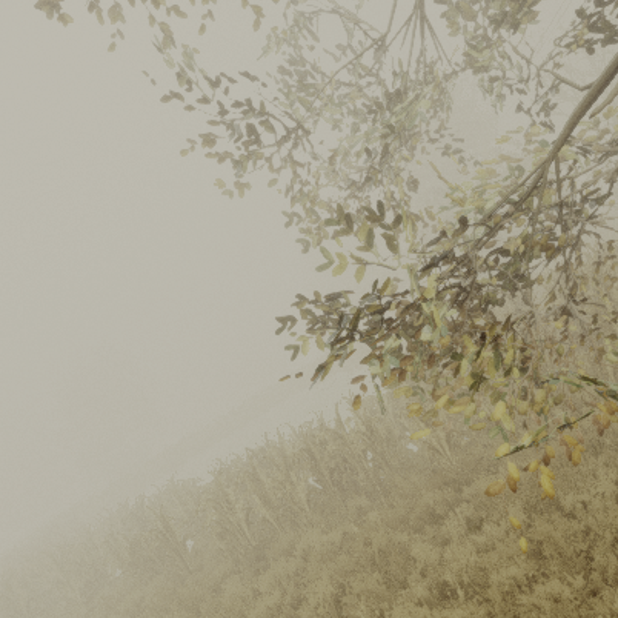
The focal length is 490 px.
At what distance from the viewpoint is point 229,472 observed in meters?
12.4

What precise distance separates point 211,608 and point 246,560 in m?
1.60

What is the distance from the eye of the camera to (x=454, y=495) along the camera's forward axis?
730cm

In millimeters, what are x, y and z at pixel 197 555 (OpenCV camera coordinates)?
(-2520, 5730, 11332)

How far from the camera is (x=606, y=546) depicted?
4.32 m

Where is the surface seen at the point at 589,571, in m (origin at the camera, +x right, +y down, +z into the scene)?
(2.80, 2.61, 4.53)

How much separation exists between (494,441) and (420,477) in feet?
4.71

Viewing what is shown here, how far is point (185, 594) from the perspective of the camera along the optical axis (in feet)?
29.4

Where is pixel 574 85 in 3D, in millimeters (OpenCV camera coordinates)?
(2712, -2258, 4902)

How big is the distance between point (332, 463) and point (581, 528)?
5.90m

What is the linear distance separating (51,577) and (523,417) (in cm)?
1529

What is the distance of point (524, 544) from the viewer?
318 cm

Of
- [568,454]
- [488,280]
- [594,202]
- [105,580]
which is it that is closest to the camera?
[568,454]

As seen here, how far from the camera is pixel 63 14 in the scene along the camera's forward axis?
15.9 ft

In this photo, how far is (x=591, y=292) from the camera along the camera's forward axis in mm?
10056

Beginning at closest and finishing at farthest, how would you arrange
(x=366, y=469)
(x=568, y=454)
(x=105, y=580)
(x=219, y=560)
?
(x=568, y=454) < (x=366, y=469) < (x=219, y=560) < (x=105, y=580)

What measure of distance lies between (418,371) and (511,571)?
229cm

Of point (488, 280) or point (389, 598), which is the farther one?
point (389, 598)

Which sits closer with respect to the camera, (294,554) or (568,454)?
(568,454)

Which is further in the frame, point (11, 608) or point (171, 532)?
point (11, 608)

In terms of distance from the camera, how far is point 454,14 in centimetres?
636
